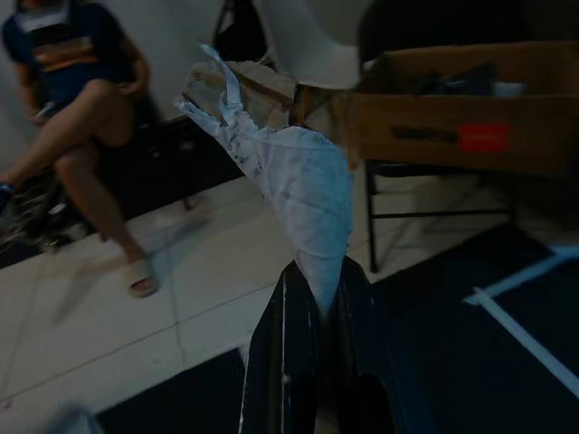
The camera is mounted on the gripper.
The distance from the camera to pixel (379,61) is 38.9 inches.
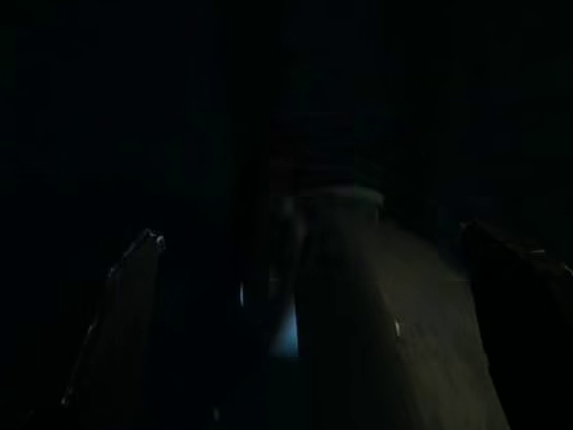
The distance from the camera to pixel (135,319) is 3.6 inches.
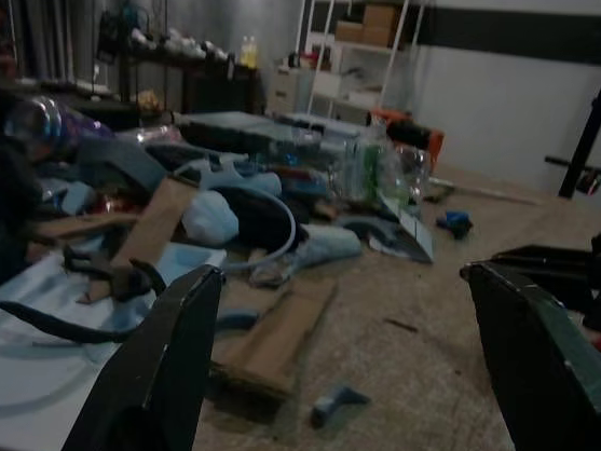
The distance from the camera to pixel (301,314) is 11.5 inches.
